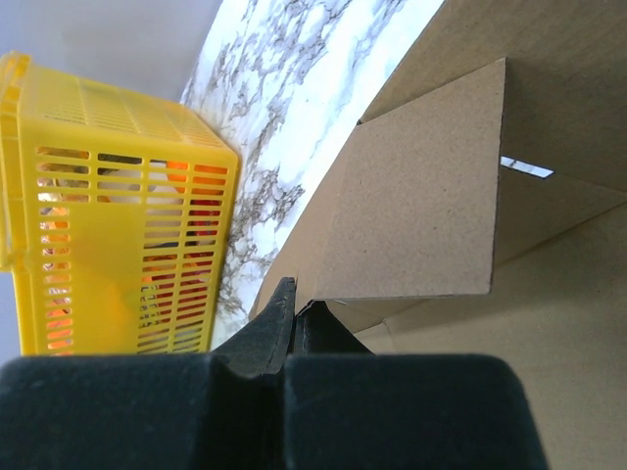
Question: What distance is the point at (216,56) from the camera at (meters)? A rough figure will do.
Answer: 0.56 m.

Question: What's the distance to the point at (360,46) from the camera position (meters)? A rough figure will do.
Answer: 0.29 m.

Question: Give me the depth of the point at (593,211). (Unit: meters) A rough figure will do.
Answer: 0.16 m.

